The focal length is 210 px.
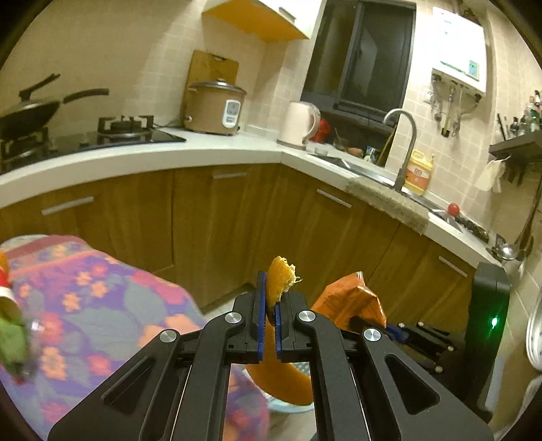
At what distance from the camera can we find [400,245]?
23.21 inches

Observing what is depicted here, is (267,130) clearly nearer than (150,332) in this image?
No

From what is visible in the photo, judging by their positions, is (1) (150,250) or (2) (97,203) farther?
(1) (150,250)

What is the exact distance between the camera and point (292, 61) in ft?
3.348

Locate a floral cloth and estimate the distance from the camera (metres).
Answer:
(102, 305), 0.181 metres

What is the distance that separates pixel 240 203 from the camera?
0.774 meters

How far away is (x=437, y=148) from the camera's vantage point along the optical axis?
2.656ft

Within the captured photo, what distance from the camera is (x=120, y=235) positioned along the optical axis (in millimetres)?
443

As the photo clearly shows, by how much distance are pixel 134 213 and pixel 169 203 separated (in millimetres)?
107

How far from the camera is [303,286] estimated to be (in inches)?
35.57

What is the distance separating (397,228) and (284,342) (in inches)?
26.02

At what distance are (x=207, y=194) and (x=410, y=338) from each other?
623 millimetres

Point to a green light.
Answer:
[494,322]

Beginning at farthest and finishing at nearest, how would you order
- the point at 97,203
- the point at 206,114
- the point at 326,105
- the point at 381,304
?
the point at 326,105 > the point at 206,114 > the point at 381,304 > the point at 97,203

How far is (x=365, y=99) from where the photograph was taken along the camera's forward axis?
1047 millimetres

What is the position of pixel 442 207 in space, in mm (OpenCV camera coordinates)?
(939, -97, 855)

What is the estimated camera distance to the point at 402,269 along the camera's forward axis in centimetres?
59.8

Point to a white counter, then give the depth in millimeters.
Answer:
(169, 156), 453 millimeters

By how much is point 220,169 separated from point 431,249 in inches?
28.34

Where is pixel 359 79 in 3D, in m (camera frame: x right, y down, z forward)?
(0.581, -0.950, 1.027)
